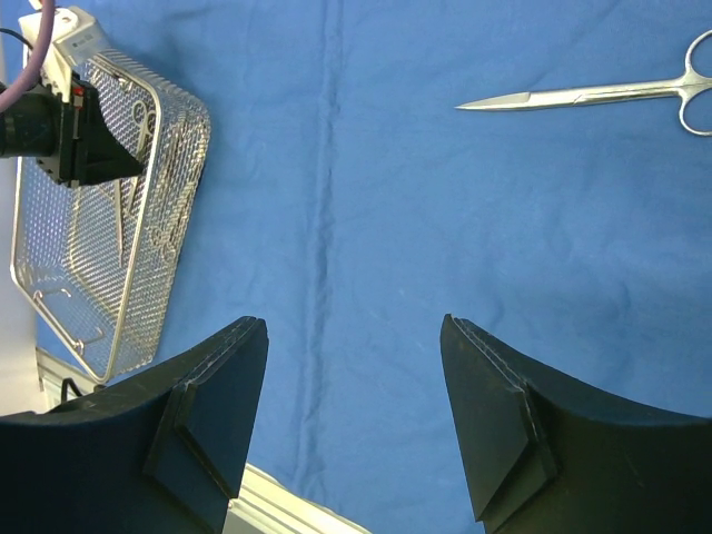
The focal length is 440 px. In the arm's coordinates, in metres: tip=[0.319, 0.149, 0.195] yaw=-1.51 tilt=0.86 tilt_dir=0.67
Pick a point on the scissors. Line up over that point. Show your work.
Scissors: pixel (691, 83)
Spot straight below the gripper: (497, 248)
Offset right in the image ≈ 0.096 m
Offset up in the image ≈ 0.099 m
Image right, in the arm's axes = (cos(yaw), sin(yaw)) = (cos(-1.51), sin(-1.51)) = (0.061, -0.998)
Image up, in the arm's axes = (-sin(yaw), cos(yaw)) = (0.998, 0.061)
Move = offset right × image right + offset up × image up = 0.096 × (0.061, -0.998) + 0.099 × (0.998, 0.061) = (0.105, -0.090) m
Goal = tip + move = (0.319, 0.149) + (0.105, -0.090) = (0.424, 0.059) m
Length of the move = √(0.105² + (-0.090)²) = 0.138 m
Lined up already (within 0.02 m)? 0.138 ≥ 0.02, so no
